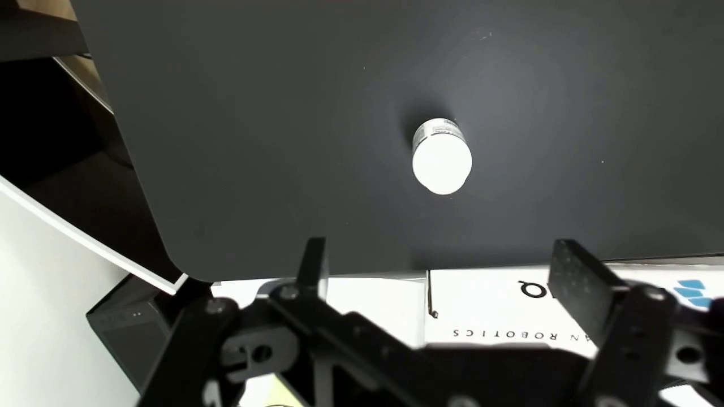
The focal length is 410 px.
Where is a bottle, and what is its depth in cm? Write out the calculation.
Position in the image: (442, 161)
Edges: (412, 156), (472, 156)
Size in the image = 472 - 412 = 60 px
Actual size ≈ 5.5 cm
Depth = focal length · actual size / size in the image = 410 · 5.5 / 60 = 37.6 cm
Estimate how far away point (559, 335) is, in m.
0.455
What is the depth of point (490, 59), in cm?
42.3
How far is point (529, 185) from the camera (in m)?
0.479
